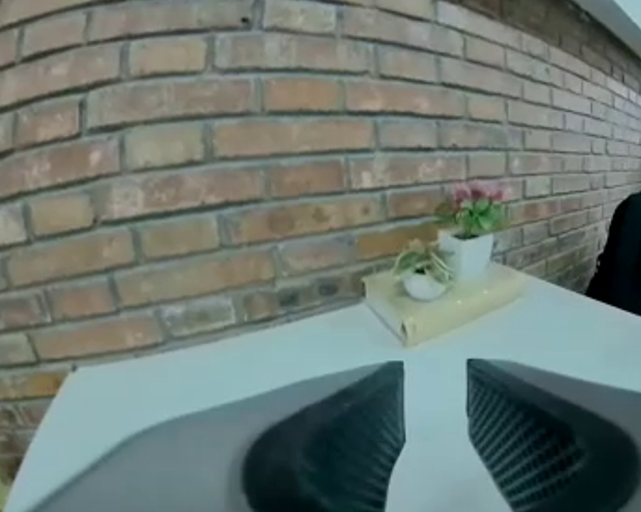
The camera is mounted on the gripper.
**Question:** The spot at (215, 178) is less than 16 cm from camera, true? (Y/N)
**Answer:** N

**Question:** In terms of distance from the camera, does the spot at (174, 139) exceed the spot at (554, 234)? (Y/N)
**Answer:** N

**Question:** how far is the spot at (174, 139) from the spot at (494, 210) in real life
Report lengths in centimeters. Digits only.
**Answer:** 45.6

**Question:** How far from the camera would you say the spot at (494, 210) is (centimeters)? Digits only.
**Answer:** 35.5

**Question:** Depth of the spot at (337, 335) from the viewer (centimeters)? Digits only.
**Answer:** 40.6

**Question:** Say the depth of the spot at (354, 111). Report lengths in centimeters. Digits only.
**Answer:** 39.7

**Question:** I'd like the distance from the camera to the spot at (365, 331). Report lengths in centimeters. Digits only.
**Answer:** 40.2

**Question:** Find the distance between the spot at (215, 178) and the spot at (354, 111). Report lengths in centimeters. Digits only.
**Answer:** 21.8

